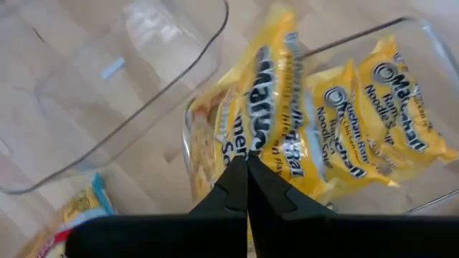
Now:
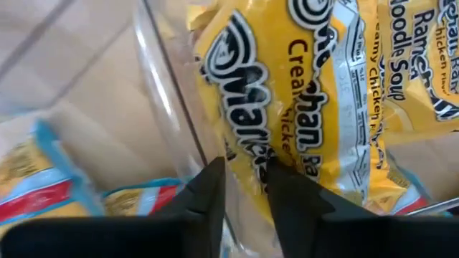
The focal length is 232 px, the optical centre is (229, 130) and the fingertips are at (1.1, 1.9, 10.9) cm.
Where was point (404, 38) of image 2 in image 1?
[326, 132]
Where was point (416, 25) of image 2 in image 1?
[331, 126]
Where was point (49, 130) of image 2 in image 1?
[101, 182]
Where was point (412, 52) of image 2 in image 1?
[330, 139]
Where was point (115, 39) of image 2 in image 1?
[153, 124]
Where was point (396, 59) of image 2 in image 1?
[323, 143]
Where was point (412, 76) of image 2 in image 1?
[332, 152]
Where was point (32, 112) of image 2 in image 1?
[94, 169]
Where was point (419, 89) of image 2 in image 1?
[339, 160]
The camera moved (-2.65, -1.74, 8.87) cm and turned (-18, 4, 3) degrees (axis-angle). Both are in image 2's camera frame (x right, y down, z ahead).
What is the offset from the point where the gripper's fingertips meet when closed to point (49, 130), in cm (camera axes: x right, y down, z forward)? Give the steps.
Match in image 1: (101, 182)
Lens distortion: small
Without the rotation = (101, 182) rotated by (18, -4, -3) degrees = (84, 116)
Disparity in x = 84 - 49 = 35 px
Pixels from centre = 84 - 229 = -145 px
Depth = (focal length * move right - pixels from centre * move ahead) / disparity = (232 * (-2.65) - (-145) * 8.87) / 35 = (-614.8 - (-1286.15)) / 35 = 671.35 / 35 = 19.2 cm
Right of the camera ≈ -15.0 cm
Down from the camera ≈ 0.1 cm
Offset = (right, down, depth) - fingertips = (-15.0, 0.1, 19.2) - (1.1, 1.9, 10.9) = (-16.1, -1.8, 8.3) cm
Between the fingers? no
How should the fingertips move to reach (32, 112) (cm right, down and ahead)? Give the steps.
Match in image 1: (94, 169)
Lens distortion: small
Without the rotation = (94, 169) rotated by (18, -4, -3) degrees = (73, 103)
Disparity in x = 73 - 32 = 41 px
Pixels from centre = 73 - 229 = -156 px
Depth = (focal length * move right - pixels from centre * move ahead) / disparity = (232 * (-2.65) - (-156) * 8.87) / 41 = (-614.8 - (-1383.72)) / 41 = 768.92 / 41 = 18.8 cm
Right of the camera ≈ -16.2 cm
Down from the camera ≈ -1.5 cm
Offset = (right, down, depth) - fingertips = (-16.2, -1.5, 18.8) - (1.1, 1.9, 10.9) = (-17.3, -3.4, 7.9) cm
Between the fingers? no
